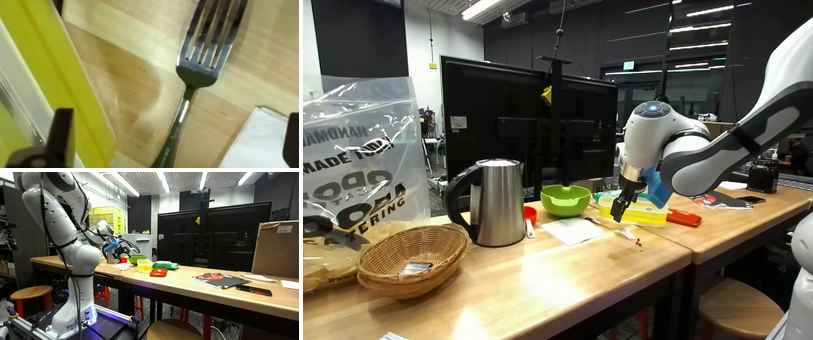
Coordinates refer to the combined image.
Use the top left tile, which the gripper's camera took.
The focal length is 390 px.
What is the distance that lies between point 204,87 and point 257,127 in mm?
41

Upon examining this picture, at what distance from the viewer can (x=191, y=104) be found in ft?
0.874

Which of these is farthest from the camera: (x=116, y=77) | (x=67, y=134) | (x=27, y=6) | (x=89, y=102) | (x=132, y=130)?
(x=132, y=130)

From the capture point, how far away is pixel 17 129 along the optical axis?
0.346m

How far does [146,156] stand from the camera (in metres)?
0.322

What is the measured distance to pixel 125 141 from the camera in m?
0.320

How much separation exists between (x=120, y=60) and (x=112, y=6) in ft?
0.134

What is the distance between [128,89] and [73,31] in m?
0.057

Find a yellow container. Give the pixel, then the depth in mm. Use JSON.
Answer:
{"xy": [66, 69], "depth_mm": 242}

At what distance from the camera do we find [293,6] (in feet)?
0.660

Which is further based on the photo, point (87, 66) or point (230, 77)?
point (87, 66)

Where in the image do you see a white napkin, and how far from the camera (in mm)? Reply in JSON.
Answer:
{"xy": [262, 162], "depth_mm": 270}

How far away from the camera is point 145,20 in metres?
0.240

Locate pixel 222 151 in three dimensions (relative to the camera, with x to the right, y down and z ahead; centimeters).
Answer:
(5.1, 4.8, 28.3)

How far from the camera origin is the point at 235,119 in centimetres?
26.1

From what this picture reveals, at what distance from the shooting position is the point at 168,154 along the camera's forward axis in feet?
0.985

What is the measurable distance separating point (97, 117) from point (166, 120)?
0.053m

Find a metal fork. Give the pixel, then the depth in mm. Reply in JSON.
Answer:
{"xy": [198, 69], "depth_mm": 233}

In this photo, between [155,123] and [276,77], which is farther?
[155,123]

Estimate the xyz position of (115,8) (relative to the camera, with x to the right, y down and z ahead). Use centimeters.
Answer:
(-2.1, -4.7, 24.3)
